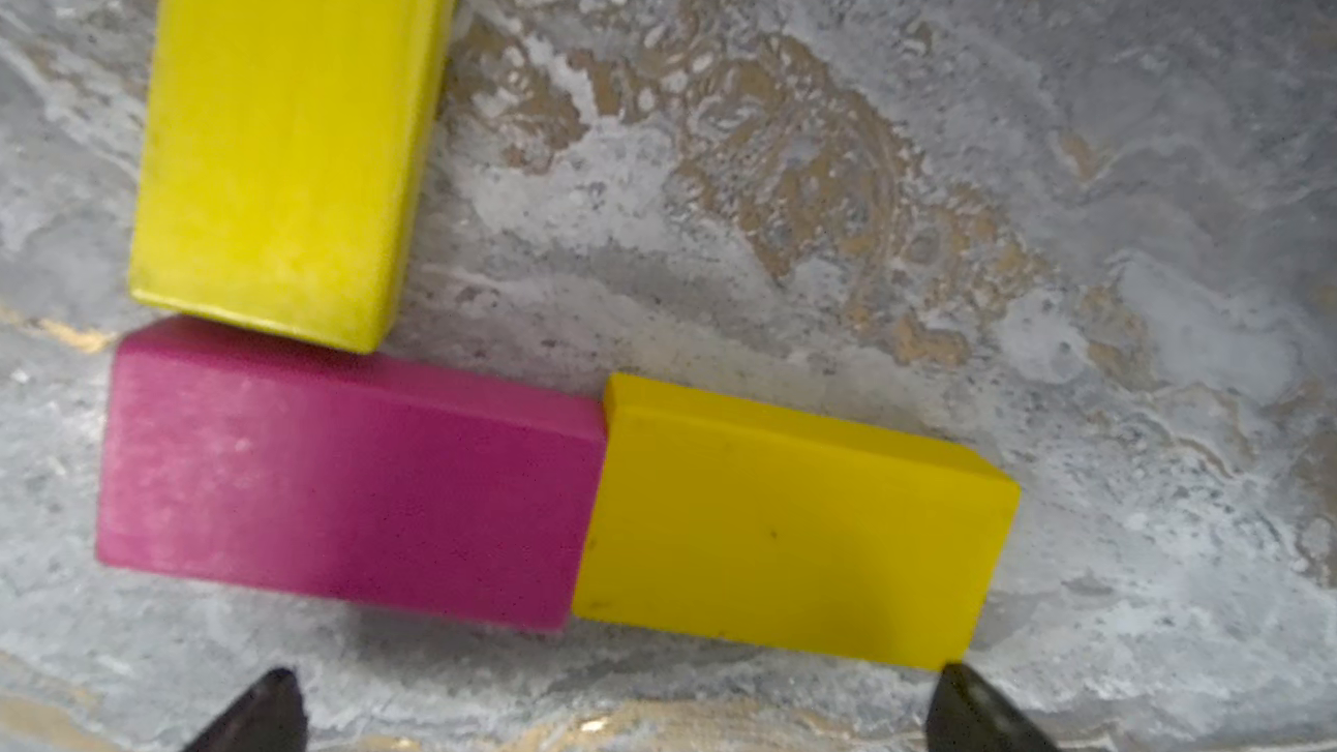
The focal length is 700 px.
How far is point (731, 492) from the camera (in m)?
0.097
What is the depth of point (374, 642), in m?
0.111
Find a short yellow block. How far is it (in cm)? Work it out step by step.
Position in the image: (792, 522)
Edge pixels: (598, 495), (999, 556)
Apparent span = sqrt((999 - 598)^2 + (556 - 495)^2) = 406 px
Physical span: about 6.1 cm
Distance = focal length * physical span / apparent span = 700 * 6.1 / 406 = 10.5 cm
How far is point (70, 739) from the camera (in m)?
0.108
